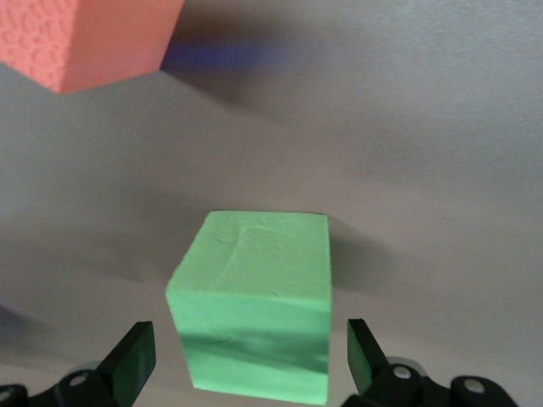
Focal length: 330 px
[request] Towing the pink block seen at (70,46) and the green block seen at (249,288) away from the lens together, is the pink block seen at (70,46) the trailing one?
[reply] yes
[request] Pushing it away from the image centre, which direction does the pink block seen at (70,46) go: left or right?
[reply] left
[request] By the rule that equal-sized things look smaller with distance, which of two equal-sized objects at these positions would seem largest, the green block seen at (249,288) or the pink block seen at (70,46)?
[reply] the pink block
[request] Cropping steadily from the right border, which object starts losing pixels first: the green block seen at (249,288) or the pink block seen at (70,46)?
[reply] the green block
